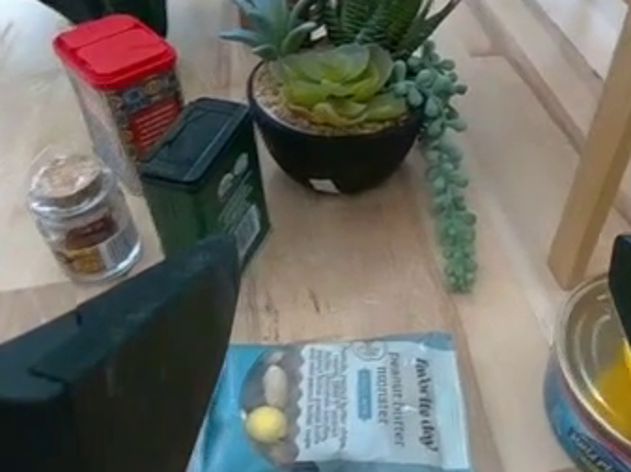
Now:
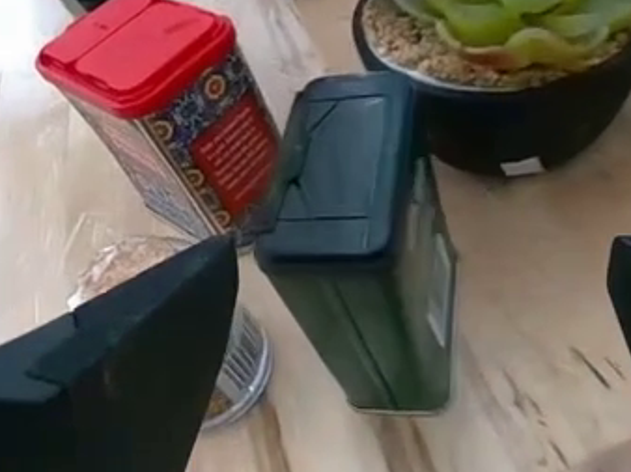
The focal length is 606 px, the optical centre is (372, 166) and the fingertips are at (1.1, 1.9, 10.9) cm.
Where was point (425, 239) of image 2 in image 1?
[238, 198]
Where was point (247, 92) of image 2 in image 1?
[174, 95]
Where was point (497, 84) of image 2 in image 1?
[307, 129]
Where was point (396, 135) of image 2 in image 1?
[229, 135]
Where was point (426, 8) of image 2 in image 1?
[282, 76]
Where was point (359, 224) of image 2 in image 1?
[189, 167]
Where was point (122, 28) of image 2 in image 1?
[110, 37]
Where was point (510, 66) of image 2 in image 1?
[314, 120]
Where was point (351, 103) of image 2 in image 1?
[215, 114]
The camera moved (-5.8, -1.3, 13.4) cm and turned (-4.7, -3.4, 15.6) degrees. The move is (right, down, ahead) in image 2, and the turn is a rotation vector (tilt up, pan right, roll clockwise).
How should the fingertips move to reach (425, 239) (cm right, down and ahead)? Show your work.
Match in image 1: (238, 198)
Lens distortion: small
Without the rotation = (238, 198) rotated by (4.7, 3.4, -15.6) degrees = (282, 178)
Shift in x = 282 - 425 = -143 px
Pixels from centre = 282 - 372 = -90 px
Depth = (focal length × move right - pixels from centre × move ahead) / shift = (606 × (-5.8) - (-90) × 13.4) / (-143) = (-3514.8 - (-1206)) / (-143) = -2308.8 / (-143) = 16.1 cm
Right of the camera = (x - centre x) × depth / focal length = (425 - 372) × 16.1 / 606 = 1.4 cm
Down from the camera = (y - centre y) × depth / focal length = (239 - 166) × 16.1 / 606 = 1.9 cm
Offset = (right, down, depth) - fingertips = (1.4, 1.9, 16.1) - (1.1, 1.9, 10.9) = (0.3, 0.0, 5.2) cm
Would the fingertips close on that exact spot? no
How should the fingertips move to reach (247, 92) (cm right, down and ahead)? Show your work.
Match in image 1: (174, 95)
Lens distortion: small
Without the rotation = (174, 95) rotated by (4.7, 3.4, -15.6) degrees = (193, 97)
Shift in x = 193 - 247 = -54 px
Pixels from centre = 193 - 372 = -179 px
Depth = (focal length × move right - pixels from centre × move ahead) / shift = (606 × (-5.8) - (-179) × 13.4) / (-54) = (-3514.8 - (-2398.6)) / (-54) = -1116.2 / (-54) = 20.7 cm
Right of the camera = (x - centre x) × depth / focal length = (247 - 372) × 20.7 / 606 = -4.3 cm
Down from the camera = (y - centre y) × depth / focal length = (92 - 166) × 20.7 / 606 = -2.5 cm
Offset = (right, down, depth) - fingertips = (-4.3, -2.5, 20.7) - (1.1, 1.9, 10.9) = (-5.4, -4.4, 9.8) cm
Would the fingertips close on that exact spot? no
